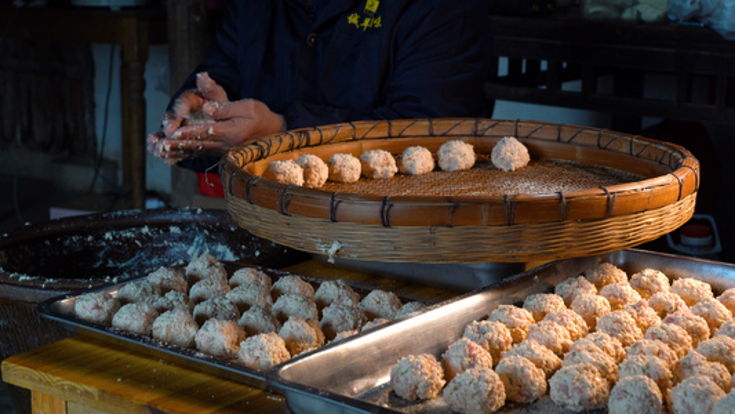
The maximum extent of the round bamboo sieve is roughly 1.8 feet.
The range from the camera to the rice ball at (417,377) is 4.7 feet.
